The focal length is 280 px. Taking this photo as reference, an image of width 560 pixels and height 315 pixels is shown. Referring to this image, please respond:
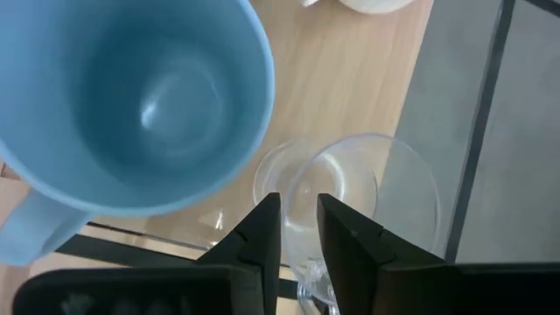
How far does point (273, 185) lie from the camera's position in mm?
194

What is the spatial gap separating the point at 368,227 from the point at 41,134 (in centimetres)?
11.0

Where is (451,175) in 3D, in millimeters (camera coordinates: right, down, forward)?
(834, 95, 1356)

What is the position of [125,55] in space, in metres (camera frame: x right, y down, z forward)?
(-0.080, -0.053, 0.148)

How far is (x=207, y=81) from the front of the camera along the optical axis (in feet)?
0.567

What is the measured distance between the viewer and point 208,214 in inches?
7.29

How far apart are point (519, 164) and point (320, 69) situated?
1764mm

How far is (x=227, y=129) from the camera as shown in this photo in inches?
6.68

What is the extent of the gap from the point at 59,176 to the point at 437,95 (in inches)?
59.16

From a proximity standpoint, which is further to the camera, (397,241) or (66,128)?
(66,128)

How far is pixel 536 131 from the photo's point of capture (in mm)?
1487

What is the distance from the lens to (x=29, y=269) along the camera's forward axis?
0.280 metres

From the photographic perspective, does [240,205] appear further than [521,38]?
No

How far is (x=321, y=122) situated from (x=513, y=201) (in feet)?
5.758

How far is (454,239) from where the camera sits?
1.375m

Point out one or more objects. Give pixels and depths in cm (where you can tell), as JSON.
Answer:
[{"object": "blue mug", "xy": [132, 97], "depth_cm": 16.2}, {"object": "clear glass", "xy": [359, 197]}]

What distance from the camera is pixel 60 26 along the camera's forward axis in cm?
10.5

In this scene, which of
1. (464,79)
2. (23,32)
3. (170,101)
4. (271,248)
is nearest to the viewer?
(271,248)
